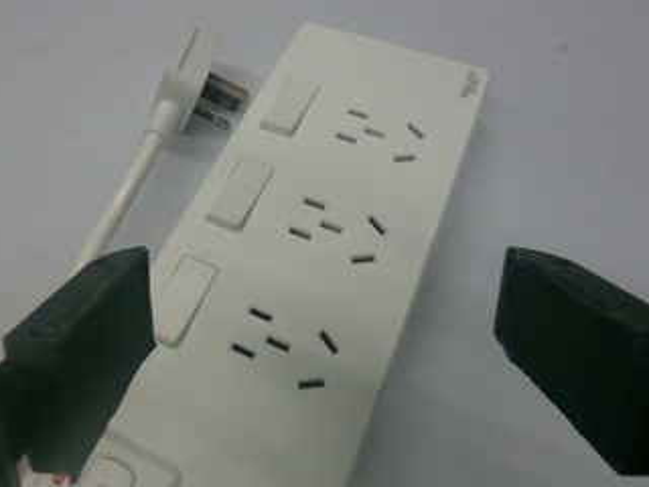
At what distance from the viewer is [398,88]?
0.180 m

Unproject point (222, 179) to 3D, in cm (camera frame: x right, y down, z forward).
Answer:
(-3.8, -2.4, 16.0)

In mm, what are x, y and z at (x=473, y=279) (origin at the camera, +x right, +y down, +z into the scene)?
(56, 13, 173)

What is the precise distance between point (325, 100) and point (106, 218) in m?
0.095

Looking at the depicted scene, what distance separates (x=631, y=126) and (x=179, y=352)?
0.690 feet

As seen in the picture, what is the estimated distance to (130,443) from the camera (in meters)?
0.122

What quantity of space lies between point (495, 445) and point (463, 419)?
1.2cm

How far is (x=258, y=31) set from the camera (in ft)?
0.749

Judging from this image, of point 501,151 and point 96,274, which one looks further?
point 501,151

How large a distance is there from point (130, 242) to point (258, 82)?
3.91 inches

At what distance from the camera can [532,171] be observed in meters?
0.194

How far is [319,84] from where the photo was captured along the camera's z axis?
0.590 ft

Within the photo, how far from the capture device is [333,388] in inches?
5.17

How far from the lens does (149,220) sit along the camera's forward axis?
18.0cm

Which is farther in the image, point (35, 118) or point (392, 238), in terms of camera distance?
point (35, 118)

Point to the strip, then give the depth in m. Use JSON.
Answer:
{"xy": [331, 222], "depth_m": 0.154}

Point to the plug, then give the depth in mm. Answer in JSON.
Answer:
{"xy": [193, 86], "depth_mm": 171}

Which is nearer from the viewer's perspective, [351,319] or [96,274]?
[96,274]

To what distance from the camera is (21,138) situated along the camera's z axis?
0.197m
